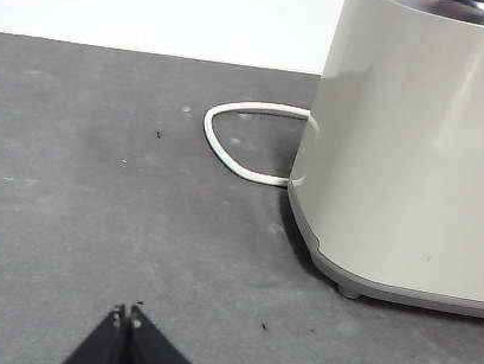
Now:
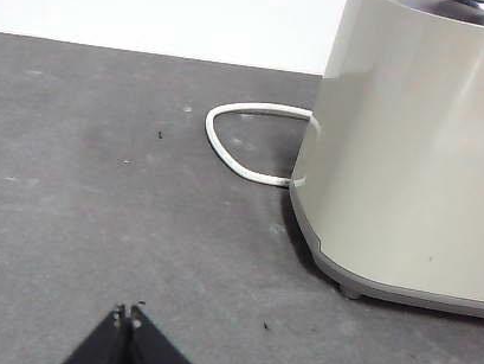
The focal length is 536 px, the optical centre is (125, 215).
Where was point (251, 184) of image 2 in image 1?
[250, 184]
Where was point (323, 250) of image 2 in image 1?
[322, 250]
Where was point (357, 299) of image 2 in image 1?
[356, 299]
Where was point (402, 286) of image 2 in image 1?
[401, 286]
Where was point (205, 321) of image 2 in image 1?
[203, 322]
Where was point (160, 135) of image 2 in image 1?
[159, 135]
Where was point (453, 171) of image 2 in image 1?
[452, 171]
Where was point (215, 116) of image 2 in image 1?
[214, 116]
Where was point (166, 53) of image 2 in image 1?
[165, 53]
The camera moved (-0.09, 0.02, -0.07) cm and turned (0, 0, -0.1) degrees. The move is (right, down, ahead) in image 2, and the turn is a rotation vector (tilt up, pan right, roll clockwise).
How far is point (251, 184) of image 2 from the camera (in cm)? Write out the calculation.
In image 1: (250, 184)
Lens distortion: small
Corrected for the turn = (250, 184) rotated by (0, 0, 0.1) degrees = (250, 184)
Parallax in x = 250 − 251 = -1 px, too small to triangulate
Estimated depth ≈ 46.0 cm
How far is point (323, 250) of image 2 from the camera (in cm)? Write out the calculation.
In image 1: (322, 250)
Lens distortion: small
Corrected for the turn = (322, 250) rotated by (0, 0, 0.1) degrees = (322, 250)
Parallax in x = 322 − 323 = -1 px, too small to triangulate
Estimated depth ≈ 33.8 cm
